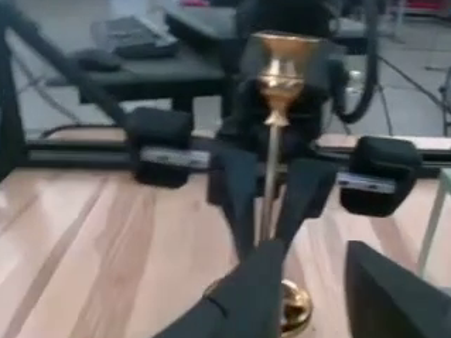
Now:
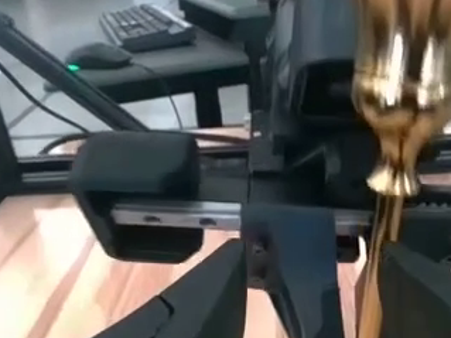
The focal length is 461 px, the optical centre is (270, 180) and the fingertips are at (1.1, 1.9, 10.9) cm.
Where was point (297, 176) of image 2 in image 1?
[245, 139]
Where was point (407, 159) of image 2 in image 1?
[282, 110]
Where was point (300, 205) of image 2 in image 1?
[243, 150]
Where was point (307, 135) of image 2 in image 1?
[251, 118]
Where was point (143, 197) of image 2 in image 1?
[160, 144]
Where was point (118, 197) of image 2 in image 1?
[145, 143]
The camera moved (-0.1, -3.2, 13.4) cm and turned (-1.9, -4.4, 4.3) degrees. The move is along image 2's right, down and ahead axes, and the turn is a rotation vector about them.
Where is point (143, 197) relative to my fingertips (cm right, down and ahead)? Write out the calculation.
Same point in image 1: (160, 144)
Lens distortion: small
With the camera's turn undone = (160, 144) rotated by (1.9, 4.4, -4.3) degrees = (194, 136)
Shift in y = 136 - 197 = -61 px
Pixels from centre = 136 - 180 = -44 px
Depth = (focal length * move down - pixels from centre * move ahead) / shift = (461 * (-3.2) - (-44) * 13.4) / (-61) = (-1475.2 - (-589.6)) / (-61) = -885.6 / (-61) = 14.5 cm
Right of the camera = (x - centre x) * depth / focal length = (143 - 270) * 14.5 / 461 = -4.0 cm
Down from the camera = (y - centre y) * depth / focal length = (197 - 180) * 14.5 / 461 = 0.5 cm
Offset = (right, down, depth) - fingertips = (-4.0, 0.5, 14.5) - (1.1, 1.9, 10.9) = (-5.1, -1.4, 3.6) cm
If I closed now, would that point be between the fingertips? no
